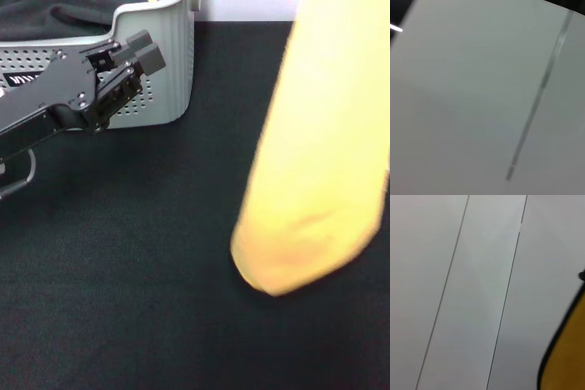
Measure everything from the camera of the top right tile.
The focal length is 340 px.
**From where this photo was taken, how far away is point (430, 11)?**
91.1 centimetres

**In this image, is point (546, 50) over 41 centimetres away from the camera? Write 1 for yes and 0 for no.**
1

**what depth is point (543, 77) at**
86.2 centimetres

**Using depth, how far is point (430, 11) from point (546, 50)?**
32.1 centimetres

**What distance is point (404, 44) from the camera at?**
88.4 centimetres

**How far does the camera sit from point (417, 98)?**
84.3 centimetres

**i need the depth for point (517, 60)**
87.2 centimetres

